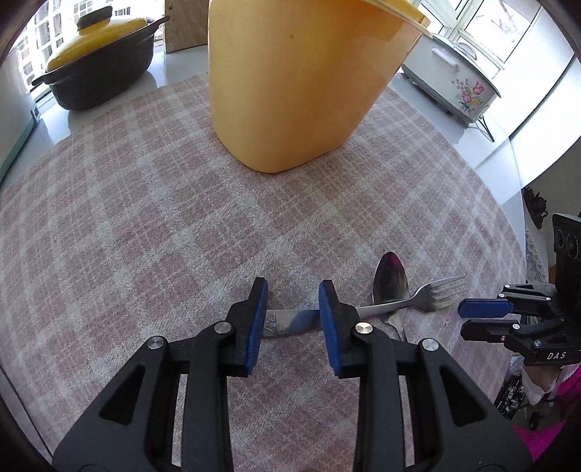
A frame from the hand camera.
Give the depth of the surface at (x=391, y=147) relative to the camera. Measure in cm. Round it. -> 23
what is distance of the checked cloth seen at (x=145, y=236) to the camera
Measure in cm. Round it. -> 12
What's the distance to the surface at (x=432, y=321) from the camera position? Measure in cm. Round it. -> 14
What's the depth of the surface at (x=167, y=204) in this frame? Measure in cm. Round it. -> 13
